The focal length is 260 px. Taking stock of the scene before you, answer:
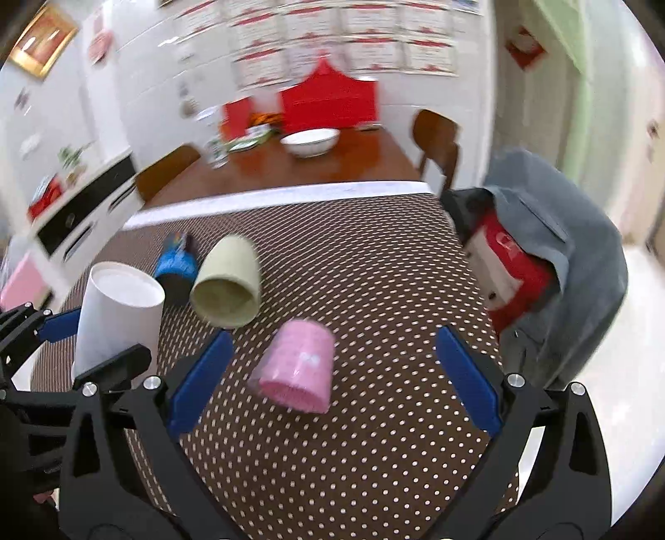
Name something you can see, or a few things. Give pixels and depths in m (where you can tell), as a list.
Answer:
- pink cup [297, 369]: 0.179 m
- grey jacket [561, 257]
- white bowl [309, 141]
- blue cup [175, 266]: 0.290 m
- pale yellow-green cup [228, 286]

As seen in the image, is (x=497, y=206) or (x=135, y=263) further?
(x=497, y=206)

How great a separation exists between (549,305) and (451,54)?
1.227 m

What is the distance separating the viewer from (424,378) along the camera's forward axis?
21.4 cm

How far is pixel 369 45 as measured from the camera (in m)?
0.884

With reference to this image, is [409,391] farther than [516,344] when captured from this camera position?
No

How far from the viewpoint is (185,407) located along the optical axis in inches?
2.50

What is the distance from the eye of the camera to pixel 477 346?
22.5cm

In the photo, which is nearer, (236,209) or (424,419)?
(424,419)

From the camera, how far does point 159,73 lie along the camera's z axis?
0.885 m

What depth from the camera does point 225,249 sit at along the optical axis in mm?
285

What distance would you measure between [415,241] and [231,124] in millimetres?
1053

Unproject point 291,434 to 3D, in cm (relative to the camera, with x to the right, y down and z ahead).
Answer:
(-3.8, 15.9, 18.6)

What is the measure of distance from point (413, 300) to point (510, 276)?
0.329m

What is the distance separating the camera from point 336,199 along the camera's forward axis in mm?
487

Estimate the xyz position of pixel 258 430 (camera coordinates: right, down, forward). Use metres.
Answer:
(-0.070, 0.161, 0.188)

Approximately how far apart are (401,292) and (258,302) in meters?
0.165

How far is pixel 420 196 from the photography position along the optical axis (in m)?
0.466
